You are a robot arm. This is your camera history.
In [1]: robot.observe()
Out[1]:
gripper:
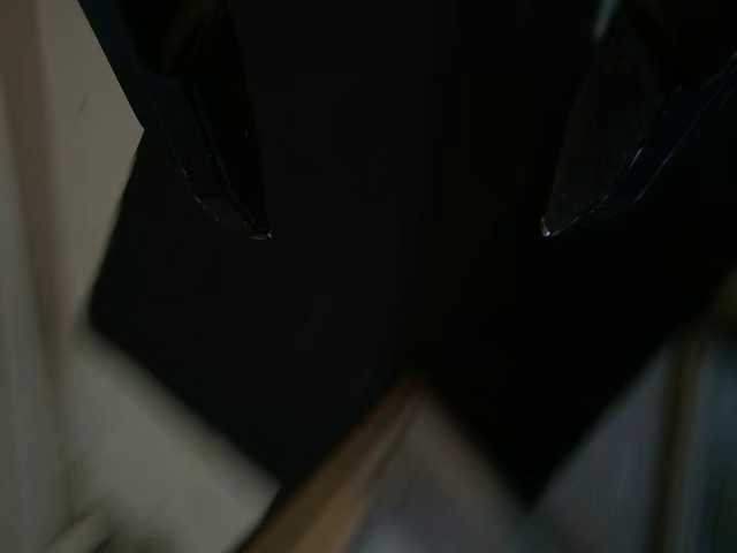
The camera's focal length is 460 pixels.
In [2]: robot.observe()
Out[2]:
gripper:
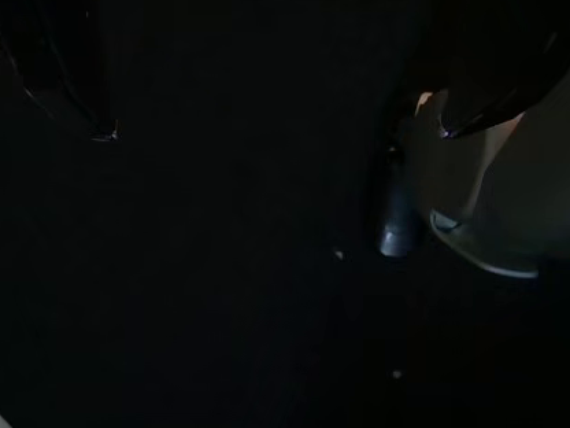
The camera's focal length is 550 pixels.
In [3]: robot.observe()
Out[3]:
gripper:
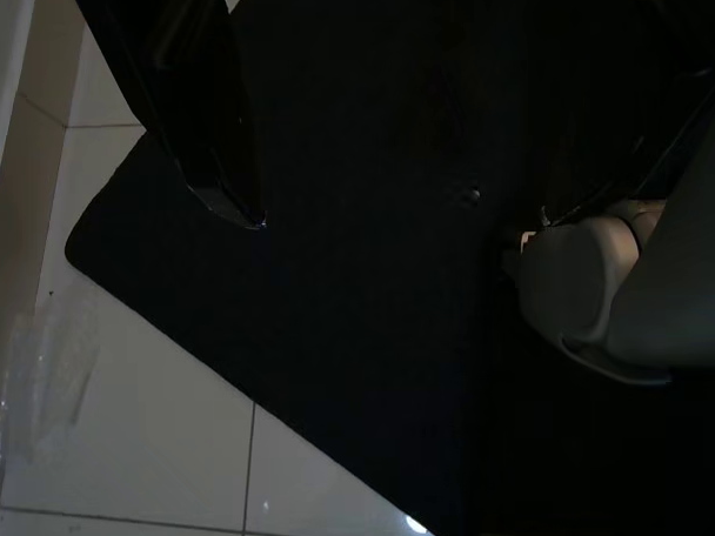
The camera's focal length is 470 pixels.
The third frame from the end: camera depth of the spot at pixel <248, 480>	0.785 m
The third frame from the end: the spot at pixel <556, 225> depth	0.102 m
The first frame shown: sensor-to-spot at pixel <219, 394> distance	0.788 m
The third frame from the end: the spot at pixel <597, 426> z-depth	0.571 m
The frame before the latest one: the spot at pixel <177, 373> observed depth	0.553 m
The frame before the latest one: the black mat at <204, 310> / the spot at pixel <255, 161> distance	0.163 m
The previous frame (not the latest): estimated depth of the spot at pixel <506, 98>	0.092 m
